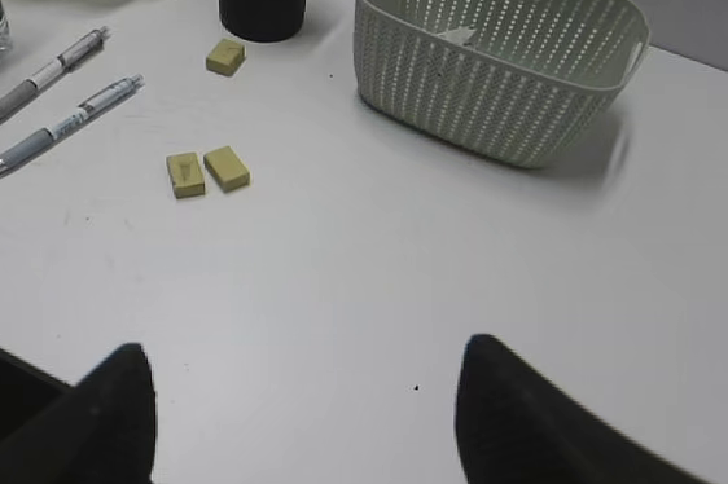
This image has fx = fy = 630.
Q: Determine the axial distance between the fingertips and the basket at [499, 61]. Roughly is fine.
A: 34 cm
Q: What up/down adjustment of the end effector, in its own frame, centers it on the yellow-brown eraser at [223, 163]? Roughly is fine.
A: down 6 cm
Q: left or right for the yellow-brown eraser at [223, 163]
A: left
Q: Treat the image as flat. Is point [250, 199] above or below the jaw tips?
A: above
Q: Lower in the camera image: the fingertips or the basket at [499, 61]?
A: the fingertips
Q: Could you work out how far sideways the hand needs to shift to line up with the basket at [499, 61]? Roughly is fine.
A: right 13 cm
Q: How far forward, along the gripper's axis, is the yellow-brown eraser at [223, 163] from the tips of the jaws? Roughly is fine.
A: 35 cm
